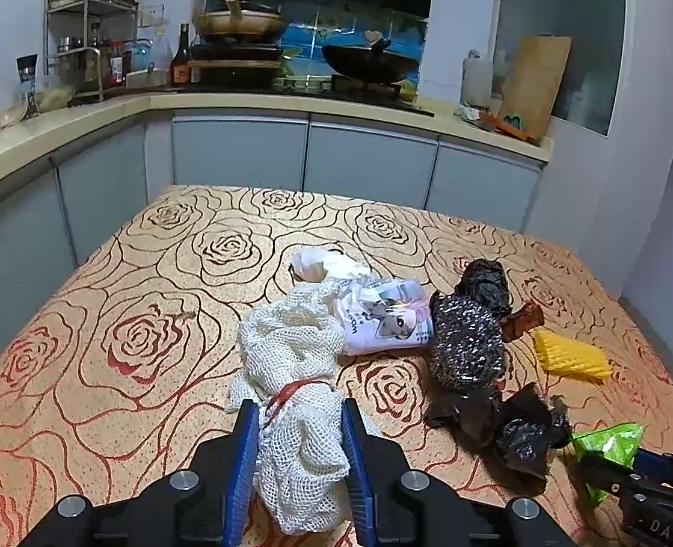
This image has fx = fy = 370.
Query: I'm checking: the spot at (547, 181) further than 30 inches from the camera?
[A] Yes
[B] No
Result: [A] Yes
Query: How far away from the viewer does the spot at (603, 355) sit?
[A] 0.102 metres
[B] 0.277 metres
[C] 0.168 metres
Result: [B] 0.277 metres
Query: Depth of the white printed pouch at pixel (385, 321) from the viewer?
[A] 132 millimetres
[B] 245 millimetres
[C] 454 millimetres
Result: [B] 245 millimetres
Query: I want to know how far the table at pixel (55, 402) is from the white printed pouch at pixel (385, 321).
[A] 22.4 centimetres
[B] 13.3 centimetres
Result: [A] 22.4 centimetres
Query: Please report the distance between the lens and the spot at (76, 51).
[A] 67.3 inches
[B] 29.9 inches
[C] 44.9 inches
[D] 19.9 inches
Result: [B] 29.9 inches
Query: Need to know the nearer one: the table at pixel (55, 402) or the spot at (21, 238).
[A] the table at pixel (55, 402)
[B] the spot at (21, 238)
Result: [A] the table at pixel (55, 402)
